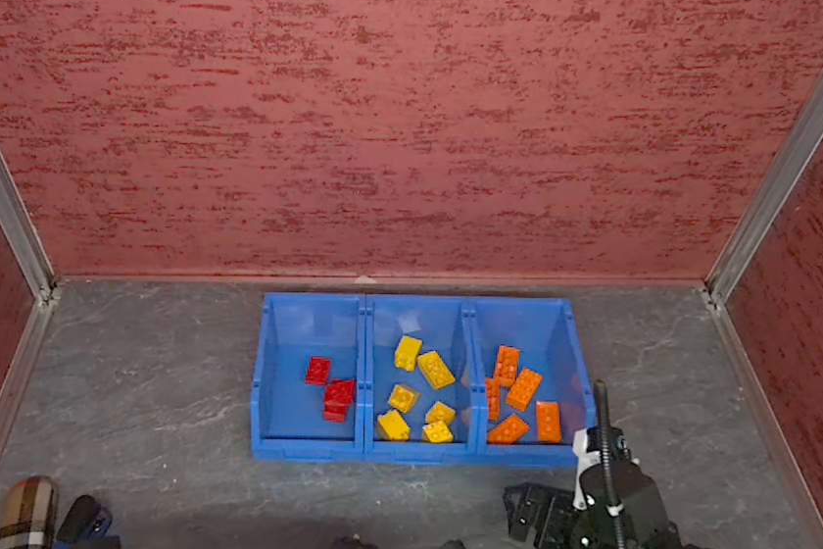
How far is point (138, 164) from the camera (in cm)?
108.5
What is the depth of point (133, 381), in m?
1.108
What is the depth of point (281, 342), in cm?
114.3
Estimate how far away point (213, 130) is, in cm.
103.9
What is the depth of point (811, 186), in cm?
103.5
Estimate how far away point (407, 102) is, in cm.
99.3
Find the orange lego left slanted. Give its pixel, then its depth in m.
(512, 428), 1.041 m
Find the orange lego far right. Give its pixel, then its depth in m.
(507, 364), 1.106 m
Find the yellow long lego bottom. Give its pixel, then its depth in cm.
(435, 370), 109.9 cm
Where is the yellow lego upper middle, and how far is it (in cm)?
(408, 348), 112.1 cm
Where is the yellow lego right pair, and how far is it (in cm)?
(401, 397), 106.9 cm
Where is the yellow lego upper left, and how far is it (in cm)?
(394, 429), 101.2 cm
